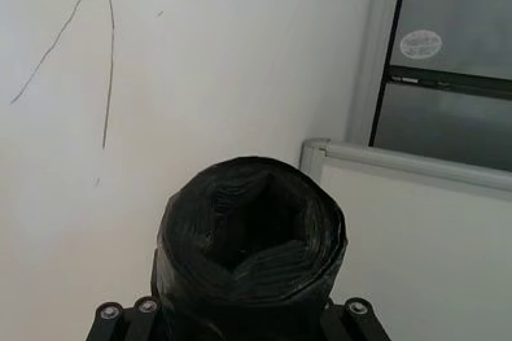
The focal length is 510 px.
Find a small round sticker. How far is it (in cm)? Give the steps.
Position in the image: (419, 44)
Endpoints: (399, 44), (441, 44)
Span in pixels = 441 - 399 = 42 px
Actual span ~ 7.5 cm
Depth = focal length * actual span / span in pixels = 510 * 7.5 / 42 = 91.1 cm
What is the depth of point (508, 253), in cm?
71.0
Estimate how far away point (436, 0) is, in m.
0.931
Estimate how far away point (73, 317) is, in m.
0.367
